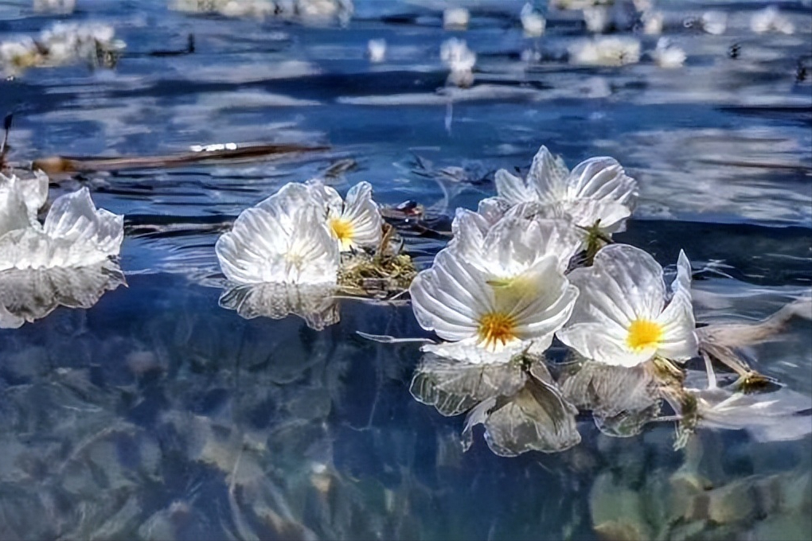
Compared with the flower cluster seen at (541, 282), is the blurred white flower in background seen at (573, 191) farther from the camera? Reply YES or NO. -> YES
Compared with the brown stick in water, is the white flower seen at (490, 307) farther from the camera? Reply YES or NO. -> NO
Compared with point (44, 122), is point (486, 423) farther from the camera? Reply YES or NO. -> NO
Looking at this photo, what's the depth of point (806, 241)? Use m. -> The distance from the camera to point (806, 241) comes out to 0.34 m.
how far is point (486, 423) from the flower cluster seen at (541, 282) in real life
Use m. -> The distance of the flower cluster seen at (541, 282) from point (486, 423) is about 0.03 m.
What's the distance from my viewpoint to point (475, 36)? Use m. -> In camera coordinates, point (475, 36) has a depth of 0.37 m.
What's the 3D distance the brown stick in water seen at (165, 161) to the blurred white flower in background seen at (573, 191)? Use m. -> From the brown stick in water seen at (165, 161) to the blurred white flower in background seen at (573, 191) it is 0.11 m.
I'd like to know the distance between point (44, 122) and the white flower seen at (490, 307). Use m. -> Taking depth into account, point (44, 122) and the white flower seen at (490, 307) are 0.16 m apart.
